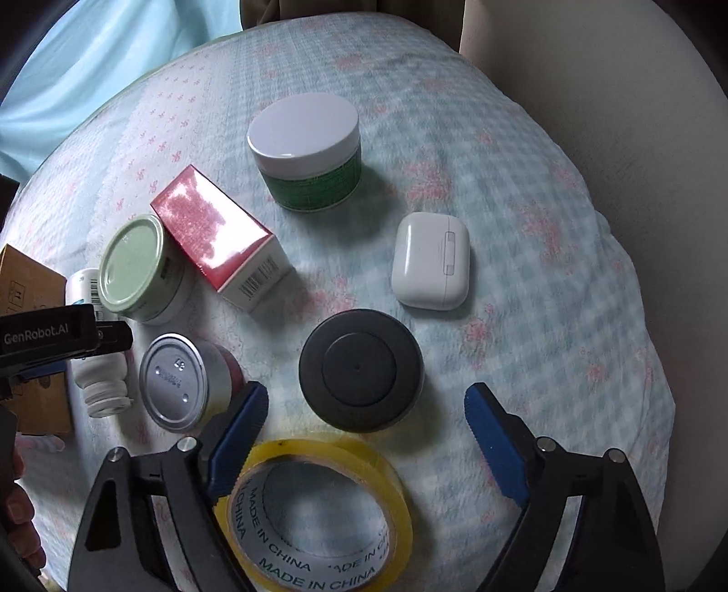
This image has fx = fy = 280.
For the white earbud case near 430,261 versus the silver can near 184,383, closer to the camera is the silver can.
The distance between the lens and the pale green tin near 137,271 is 12.8 centimeters.
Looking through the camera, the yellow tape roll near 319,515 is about 12.7 centimeters away.
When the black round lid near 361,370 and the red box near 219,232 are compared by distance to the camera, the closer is the black round lid.
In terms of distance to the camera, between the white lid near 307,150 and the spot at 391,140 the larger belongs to the spot at 391,140.
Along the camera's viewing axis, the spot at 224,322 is 16.0 centimeters out.
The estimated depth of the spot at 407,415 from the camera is 14.1 centimeters.
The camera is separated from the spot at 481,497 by 12.4 centimeters.
